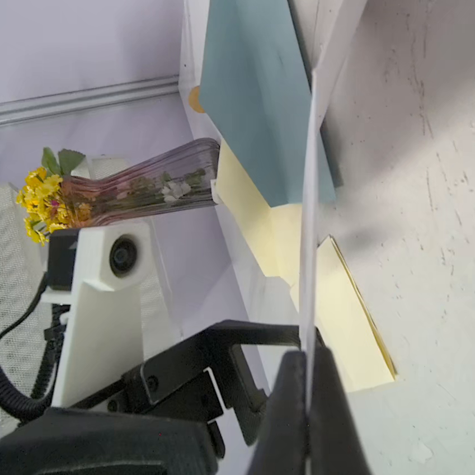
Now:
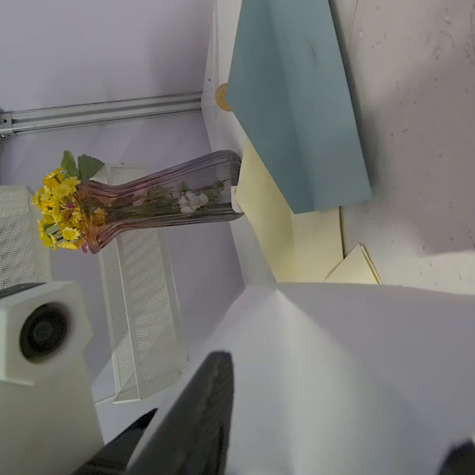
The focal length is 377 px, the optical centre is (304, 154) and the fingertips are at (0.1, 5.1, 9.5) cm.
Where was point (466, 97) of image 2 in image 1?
[411, 119]
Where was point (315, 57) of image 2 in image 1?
[281, 62]
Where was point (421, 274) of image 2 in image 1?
[381, 267]
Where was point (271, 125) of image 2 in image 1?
[244, 125]
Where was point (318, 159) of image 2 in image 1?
[288, 159]
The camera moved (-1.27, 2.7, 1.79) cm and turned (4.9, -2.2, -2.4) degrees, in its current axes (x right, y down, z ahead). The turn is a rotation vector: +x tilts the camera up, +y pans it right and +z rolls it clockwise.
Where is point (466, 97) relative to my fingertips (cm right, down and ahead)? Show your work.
Match in image 1: (411, 119)
Lens distortion: small
Corrected for the turn = (411, 119) rotated by (-4.9, 2.2, 2.4) degrees = (427, 156)
Parallax in y = 156 - 97 = 59 px
Pixels from centre = 156 - 154 = 2 px
Depth = (focal length · move down - pixels from centre · move ahead) / parallax = (377 · 2.7 - 2 · 1.79) / 59 = (1017.9 - 3.58) / 59 = 1014.32 / 59 = 17.2 cm
Right of the camera = (x - centre x) · depth / focal length = (466 - 304) · 17.2 / 377 = 7.4 cm
Down from the camera = (y - centre y) · depth / focal length = (97 - 154) · 17.2 / 377 = -2.6 cm
Offset = (right, down, depth) - fingertips = (7.4, -2.6, 17.2) - (0.1, 5.1, 9.5) = (7.3, -7.7, 7.7) cm
Is that point where the fingertips would close? no
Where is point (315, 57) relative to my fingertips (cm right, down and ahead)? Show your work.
Match in image 1: (281, 62)
Lens distortion: small
Corrected for the turn = (281, 62) rotated by (-4.9, 2.2, 2.4) degrees = (299, 95)
Parallax in y = 95 - 57 = 38 px
Pixels from centre = 95 - 154 = -59 px
Depth = (focal length · move down - pixels from centre · move ahead) / parallax = (377 · 2.7 - (-59) · 1.79) / 38 = (1017.9 - (-105.61)) / 38 = 1123.51 / 38 = 29.6 cm
Right of the camera ≈ 0.9 cm
Down from the camera ≈ -7.2 cm
Offset = (right, down, depth) - fingertips = (0.9, -7.2, 29.6) - (0.1, 5.1, 9.5) = (0.8, -12.3, 20.1) cm
Is that point where the fingertips would close? no
